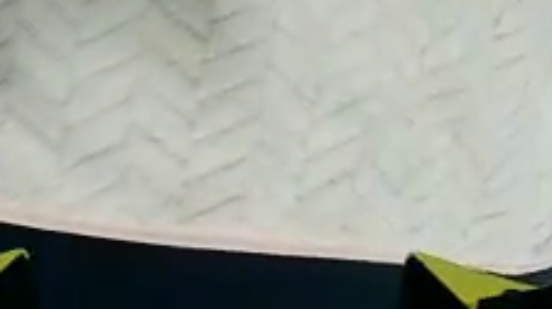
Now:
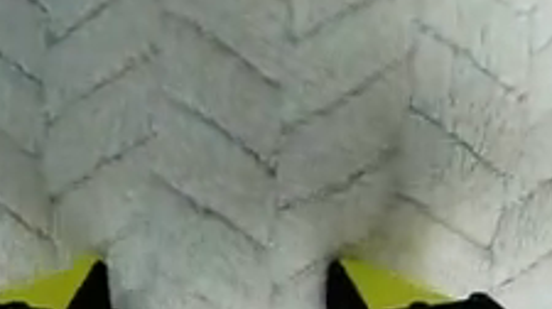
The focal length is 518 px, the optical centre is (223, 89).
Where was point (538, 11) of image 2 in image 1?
[329, 69]
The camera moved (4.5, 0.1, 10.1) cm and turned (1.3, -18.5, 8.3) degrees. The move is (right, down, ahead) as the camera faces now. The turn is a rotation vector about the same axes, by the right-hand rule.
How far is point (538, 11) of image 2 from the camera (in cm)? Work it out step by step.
Match in image 1: (329, 69)
Lens distortion: too large to triangulate
Depth ≈ 9.3 cm
